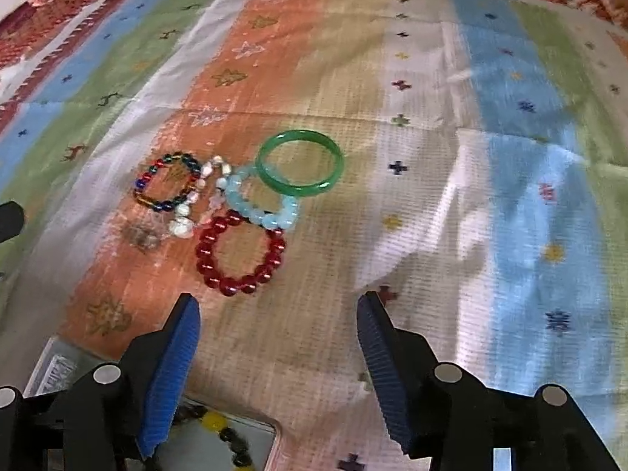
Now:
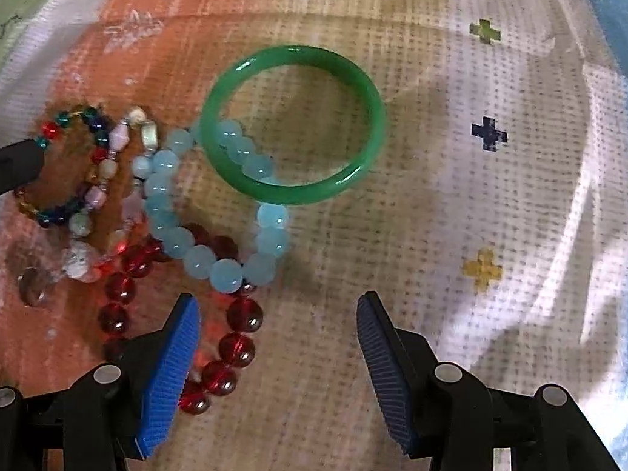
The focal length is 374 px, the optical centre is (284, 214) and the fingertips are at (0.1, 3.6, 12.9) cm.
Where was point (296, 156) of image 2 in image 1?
[301, 179]
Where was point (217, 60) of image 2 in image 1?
[260, 136]
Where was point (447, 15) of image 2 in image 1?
[380, 114]
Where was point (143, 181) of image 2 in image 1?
[222, 189]
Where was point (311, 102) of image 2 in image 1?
[308, 156]
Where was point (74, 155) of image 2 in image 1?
[176, 176]
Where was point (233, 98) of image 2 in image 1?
[269, 154]
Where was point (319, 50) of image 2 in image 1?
[313, 132]
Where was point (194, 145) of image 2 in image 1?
[252, 173]
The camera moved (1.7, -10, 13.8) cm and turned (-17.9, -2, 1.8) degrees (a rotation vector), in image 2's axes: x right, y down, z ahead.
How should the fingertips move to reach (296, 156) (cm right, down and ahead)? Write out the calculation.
Match in image 1: (301, 179)
Lens distortion: small
Corrected for the turn = (301, 179) rotated by (17.9, 2, -1.8) degrees = (313, 52)
Shift in y = 52 − 156 = -104 px
Pixels from centre = 52 − 214 = -162 px
Depth = (focal length × move down − pixels from centre × move ahead) / shift = (374 × (-10) − (-162) × 13.8) / (-104) = (-3740 − (-2235.6)) / (-104) = -1504.4 / (-104) = 14.5 cm
Right of the camera = (x − centre x) × depth / focal length = (296 − 284) × 14.5 / 374 = 0.5 cm
Down from the camera = (y − centre y) × depth / focal length = (156 − 214) × 14.5 / 374 = -2.2 cm
From the fingertips = (right, down, depth) − fingertips = (0.5, -2.2, 14.5) − (0.1, 3.6, 12.9) = (0.4, -5.8, 1.6) cm
Between the fingers? no
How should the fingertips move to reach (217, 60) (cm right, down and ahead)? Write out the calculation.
Match in image 1: (260, 136)
Lens distortion: too large to triangulate
Estimated depth ≈ 16.7 cm
Right of the camera ≈ -3.2 cm
Down from the camera ≈ -7.4 cm
From the fingertips = (right, down, depth) − fingertips = (-3.2, -7.4, 16.7) − (0.1, 3.6, 12.9) = (-3.3, -11.0, 3.8) cm
Between the fingers? no
